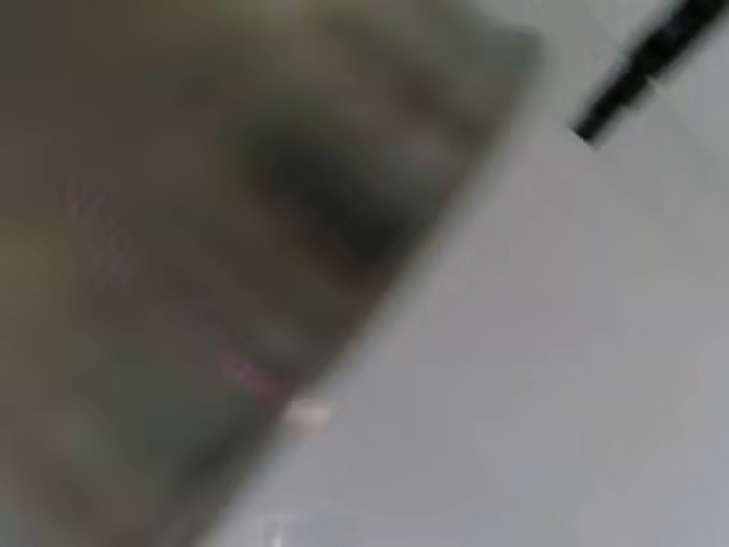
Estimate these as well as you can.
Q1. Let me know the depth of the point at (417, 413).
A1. about 0.386 metres

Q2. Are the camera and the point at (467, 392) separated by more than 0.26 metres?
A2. yes

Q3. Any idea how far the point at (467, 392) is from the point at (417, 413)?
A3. about 0.033 metres

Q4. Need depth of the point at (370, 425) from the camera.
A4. about 0.377 metres

